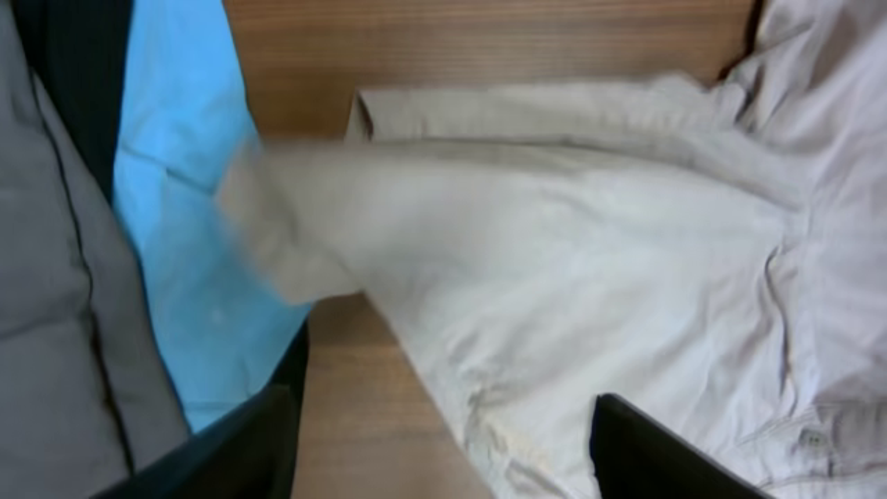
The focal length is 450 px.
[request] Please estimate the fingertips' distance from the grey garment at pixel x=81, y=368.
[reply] roughly 0.278 m
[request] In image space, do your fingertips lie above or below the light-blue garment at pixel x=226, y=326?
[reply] below
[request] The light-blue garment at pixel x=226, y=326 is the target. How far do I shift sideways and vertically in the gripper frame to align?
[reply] 0.140 m left, 0.098 m down
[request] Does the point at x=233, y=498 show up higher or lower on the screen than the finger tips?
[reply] lower
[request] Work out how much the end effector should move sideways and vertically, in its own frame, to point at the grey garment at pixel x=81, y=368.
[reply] 0.217 m left, 0.108 m down
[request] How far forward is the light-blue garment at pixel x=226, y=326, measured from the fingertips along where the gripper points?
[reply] roughly 0.165 m
